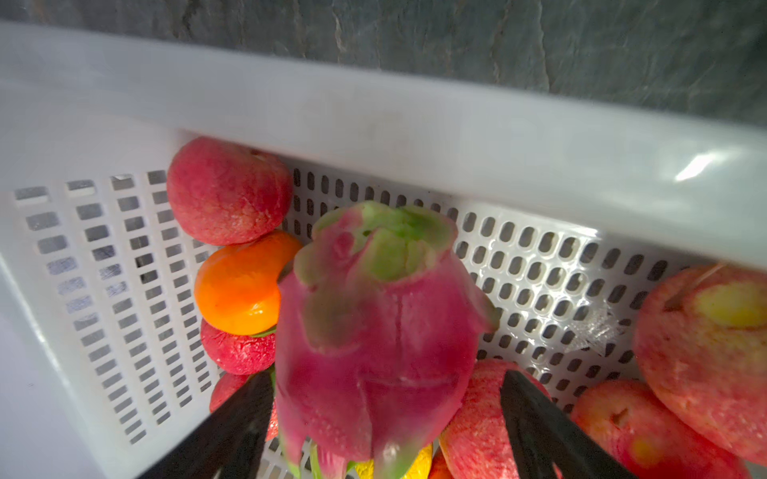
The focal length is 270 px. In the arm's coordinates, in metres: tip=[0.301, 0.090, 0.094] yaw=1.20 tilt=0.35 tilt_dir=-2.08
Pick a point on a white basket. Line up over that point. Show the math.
White basket: at (102, 260)
Spot straight below the gripper: (384, 384)
Error right in the image ≈ -0.148 m
Error up in the image ≈ 0.017 m
Image right, in the arm's axes = (cos(yaw), sin(yaw)) = (cos(1.20), sin(1.20)) = (0.362, 0.932)
Image up, in the arm's axes = (-sin(yaw), cos(yaw)) = (-0.932, 0.362)
Move = error right × image right + error up × image up = -0.148 × (0.362, 0.932) + 0.017 × (-0.932, 0.362) = (-0.069, -0.132) m
Target = tip + move = (0.301, 0.090) + (-0.069, -0.132) = (0.232, -0.042) m
Distance to move = √((-0.069)² + (-0.132)²) = 0.149 m
Lined up before moving (within 0.02 m)? 0.149 ≥ 0.02, so no
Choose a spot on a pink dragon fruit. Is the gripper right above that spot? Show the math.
Pink dragon fruit: at (387, 313)
Spot straight below the gripper: (384, 384)
Error right in the image ≈ 0.001 m
Error up in the image ≈ 0.028 m
Image right, in the arm's axes = (cos(yaw), sin(yaw)) = (cos(1.20), sin(1.20)) = (0.362, 0.932)
Image up, in the arm's axes = (-sin(yaw), cos(yaw)) = (-0.932, 0.362)
Move = error right × image right + error up × image up = 0.001 × (0.362, 0.932) + 0.028 × (-0.932, 0.362) = (-0.026, 0.011) m
Target = tip + move = (0.301, 0.090) + (-0.026, 0.011) = (0.275, 0.101) m
Distance to move = √((-0.026)² + 0.011²) = 0.028 m
Lined up (within 0.02 m)? 0.028 ≥ 0.02, so no
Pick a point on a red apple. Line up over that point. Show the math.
Red apple: at (701, 340)
Spot straight below the gripper: (384, 384)
Error right in the image ≈ 0.100 m
Error up in the image ≈ 0.016 m
Image right, in the arm's axes = (cos(yaw), sin(yaw)) = (cos(1.20), sin(1.20)) = (0.362, 0.932)
Image up, in the arm's axes = (-sin(yaw), cos(yaw)) = (-0.932, 0.362)
Move = error right × image right + error up × image up = 0.100 × (0.362, 0.932) + 0.016 × (-0.932, 0.362) = (0.021, 0.099) m
Target = tip + move = (0.301, 0.090) + (0.021, 0.099) = (0.322, 0.189) m
Distance to move = √(0.021² + 0.099²) = 0.101 m
Lined up before moving (within 0.02 m)? 0.101 ≥ 0.02, so no
